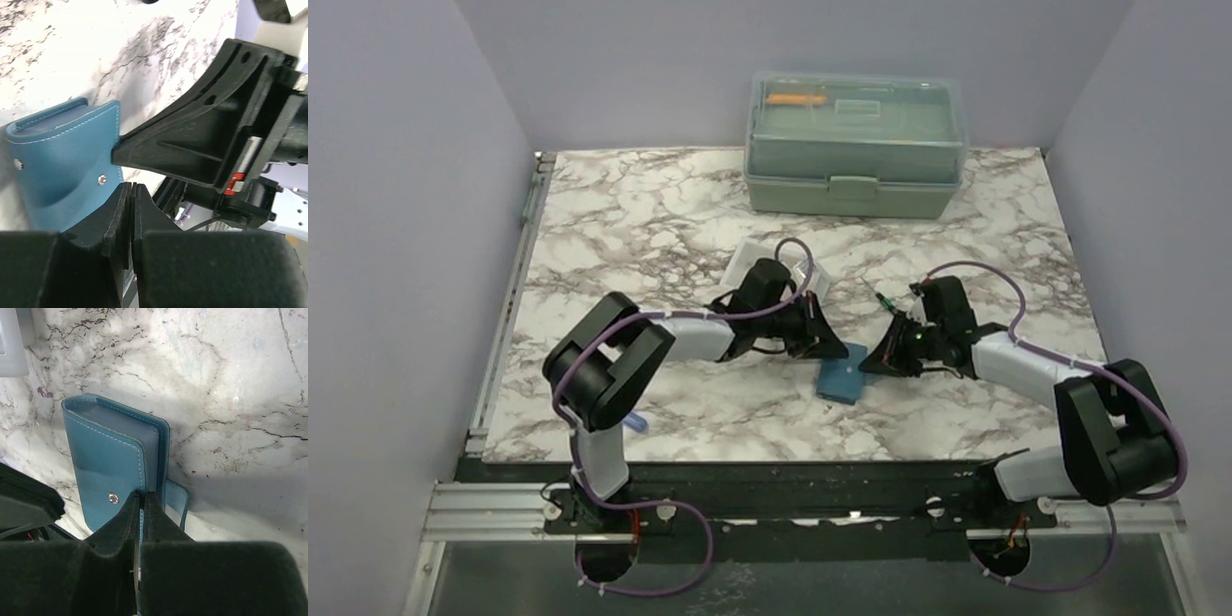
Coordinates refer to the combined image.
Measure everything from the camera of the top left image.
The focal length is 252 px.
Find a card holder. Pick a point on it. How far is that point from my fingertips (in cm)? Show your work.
Where the fingertips would meet: pixel (132, 189), depth ≈ 14.9 cm
Card holder: pixel (62, 160), depth ≈ 13.8 cm
Forward = object depth − fingertip depth = 13.8 − 14.9 = -1.1 cm
Right of the fingertips ≈ -3.8 cm
Down from the fingertips ≈ -1.7 cm
Distance = √(forward² + right² + down²) = √((-1.1)² + (-3.8)² + (-1.7)²) = 4.3 cm
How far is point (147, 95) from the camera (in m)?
0.26
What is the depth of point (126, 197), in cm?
12.2
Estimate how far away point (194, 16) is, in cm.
31.3
